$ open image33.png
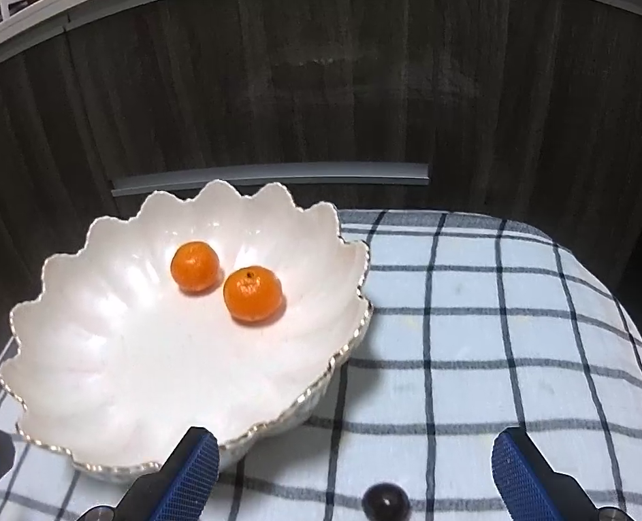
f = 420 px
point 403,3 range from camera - 493 mm
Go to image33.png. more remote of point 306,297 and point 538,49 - Point 538,49
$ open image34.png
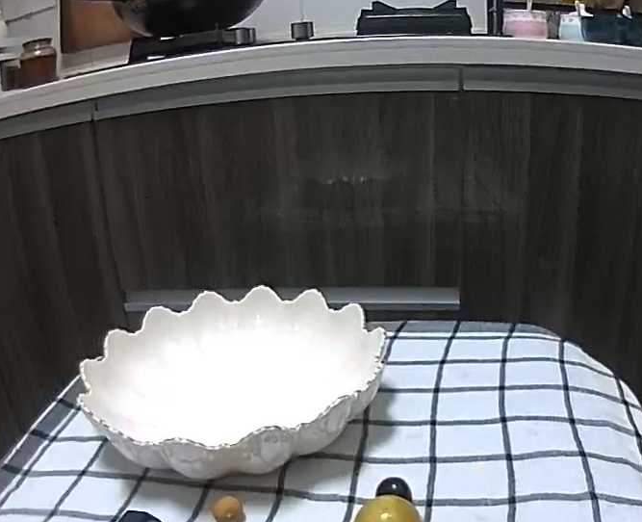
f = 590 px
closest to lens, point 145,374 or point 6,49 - Point 145,374
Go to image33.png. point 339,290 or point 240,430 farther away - Point 339,290
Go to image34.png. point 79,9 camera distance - 1410 mm
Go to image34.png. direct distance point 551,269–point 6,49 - 1428 mm
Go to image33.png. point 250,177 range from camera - 690 mm
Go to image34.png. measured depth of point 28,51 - 1388 mm
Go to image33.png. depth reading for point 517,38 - 491 mm
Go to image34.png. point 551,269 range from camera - 874 mm
